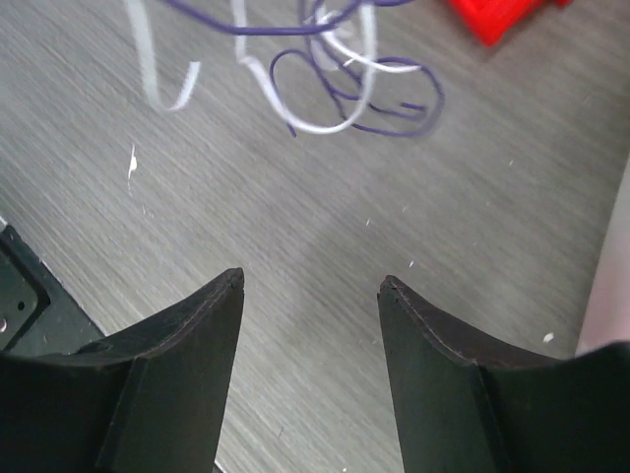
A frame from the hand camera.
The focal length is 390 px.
Which is the closer of the two, the table at [325, 197] or the spot at [48, 27]?
table at [325, 197]

Estimate the real-world distance between the spot at [48, 27] and the table at [325, 197]. Answer in cm.
25.5

the depth at the spot at [257, 430], in cm?
23.2

Please report the distance between the lens and the spot at [74, 117]. Answer in cm.
27.8

How much distance separates the camera from the spot at [275, 274], in cm?
23.7

Pick the farther one: the spot at [34, 240] or the spot at [191, 395].
spot at [34, 240]

how far away is the spot at [49, 126] from the camera in this shot
Answer in cm.
28.3

